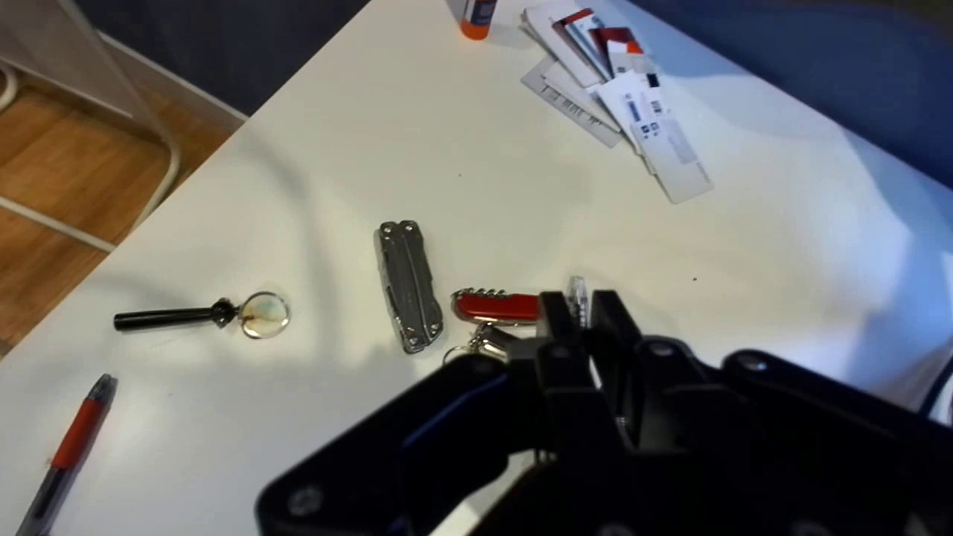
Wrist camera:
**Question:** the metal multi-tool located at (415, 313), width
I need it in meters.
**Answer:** 0.034 m

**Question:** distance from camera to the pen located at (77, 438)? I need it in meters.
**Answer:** 0.314 m

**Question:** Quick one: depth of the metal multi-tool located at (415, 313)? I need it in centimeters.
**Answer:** 37.8 cm

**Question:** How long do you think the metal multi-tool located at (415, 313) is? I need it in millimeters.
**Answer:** 96 mm

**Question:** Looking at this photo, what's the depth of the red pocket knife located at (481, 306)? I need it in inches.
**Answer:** 15.5 in

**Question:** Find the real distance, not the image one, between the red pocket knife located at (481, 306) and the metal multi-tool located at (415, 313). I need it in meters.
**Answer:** 0.049 m

